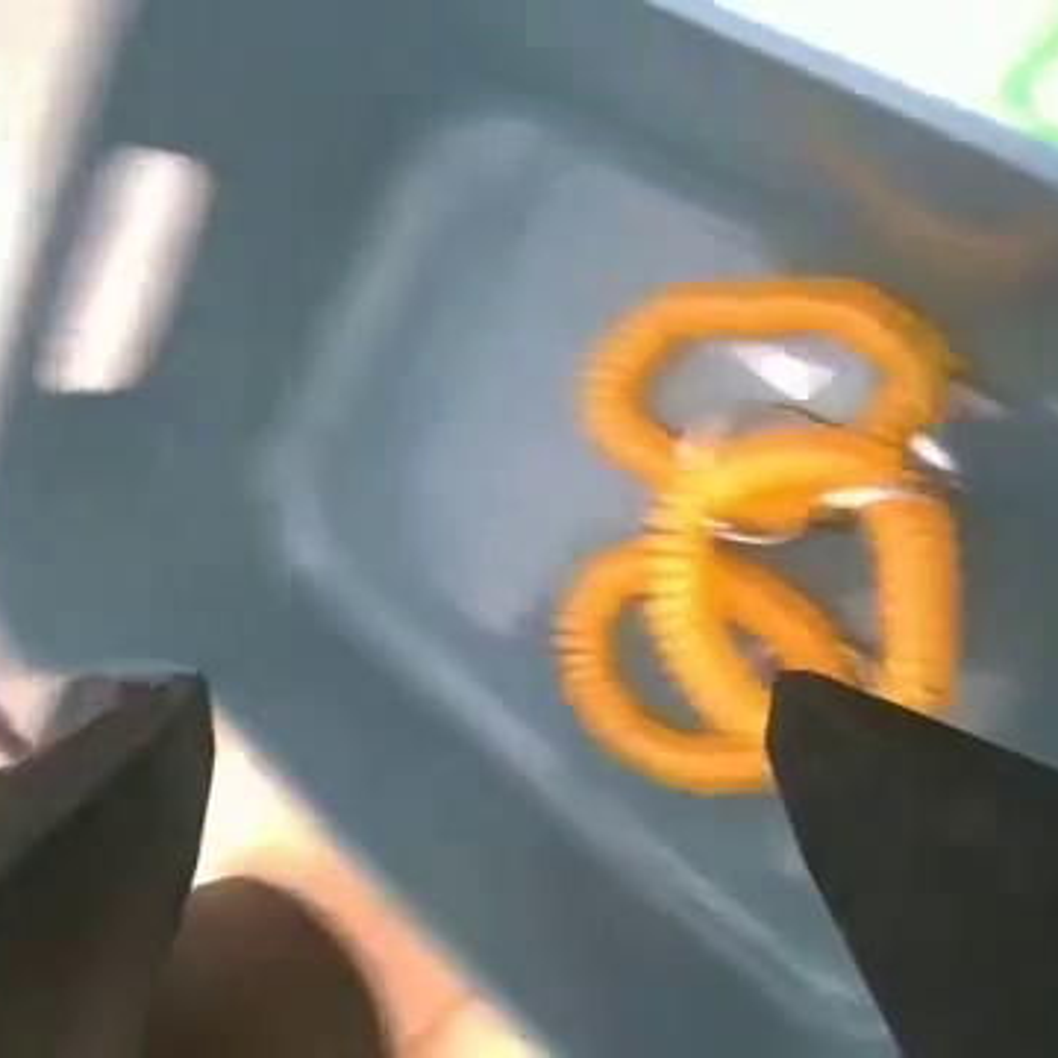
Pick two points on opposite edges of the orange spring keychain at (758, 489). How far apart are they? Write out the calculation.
Physical size ~ 8.6 cm
Opposite edges: (758, 280), (758, 789)
Apparent size = 789 - 280 = 509 px
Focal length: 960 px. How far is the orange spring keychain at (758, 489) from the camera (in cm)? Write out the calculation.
Depth = focal length * physical size / apparent size = 960 * 8.6 / 509 = 16.2 cm
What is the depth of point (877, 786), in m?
0.085
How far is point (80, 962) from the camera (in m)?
0.074
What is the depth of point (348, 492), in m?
0.212
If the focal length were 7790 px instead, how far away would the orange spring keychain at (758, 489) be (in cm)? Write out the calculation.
Depth = focal length * physical size / apparent size = 7790 * 8.6 / 509 = 131.6 cm
